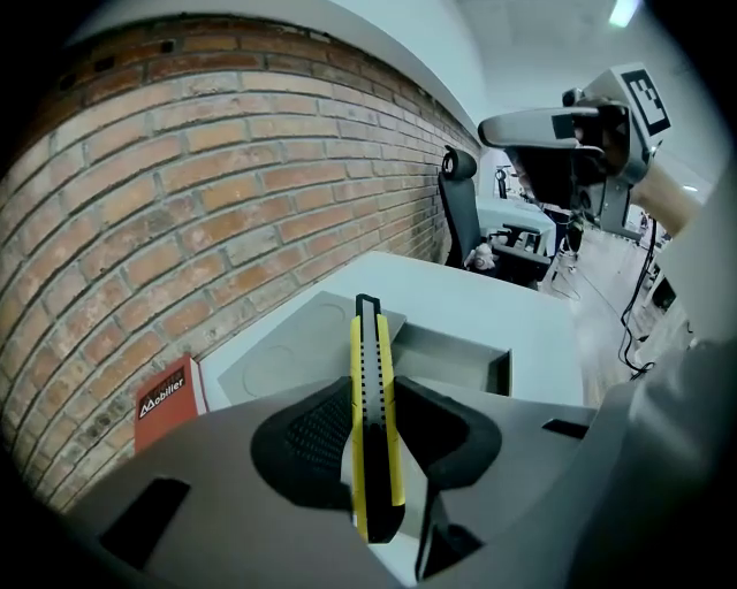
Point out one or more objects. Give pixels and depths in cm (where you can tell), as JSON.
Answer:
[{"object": "open grey box", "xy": [466, 349], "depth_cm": 22.7}, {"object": "red book", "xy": [165, 399]}]

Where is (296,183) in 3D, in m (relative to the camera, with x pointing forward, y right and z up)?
(0.330, -0.161, 0.246)

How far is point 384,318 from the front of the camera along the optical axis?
4.57 inches

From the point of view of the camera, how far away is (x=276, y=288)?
0.373m

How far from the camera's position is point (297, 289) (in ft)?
1.373

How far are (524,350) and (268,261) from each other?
0.506m

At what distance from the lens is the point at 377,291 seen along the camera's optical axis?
395 millimetres

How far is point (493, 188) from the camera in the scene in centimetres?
203.3

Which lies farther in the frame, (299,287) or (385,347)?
(299,287)

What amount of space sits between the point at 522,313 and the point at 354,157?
0.567 meters

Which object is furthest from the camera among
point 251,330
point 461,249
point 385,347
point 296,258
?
point 461,249

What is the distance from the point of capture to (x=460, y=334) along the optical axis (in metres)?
0.269

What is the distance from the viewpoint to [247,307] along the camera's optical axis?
328mm

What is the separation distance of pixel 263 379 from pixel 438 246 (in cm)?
123.2

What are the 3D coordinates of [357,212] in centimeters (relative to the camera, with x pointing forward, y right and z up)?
(49.6, -3.7, 25.0)

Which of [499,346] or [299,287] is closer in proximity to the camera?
[499,346]

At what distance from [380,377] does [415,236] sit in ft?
2.774

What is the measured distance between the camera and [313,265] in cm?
43.7
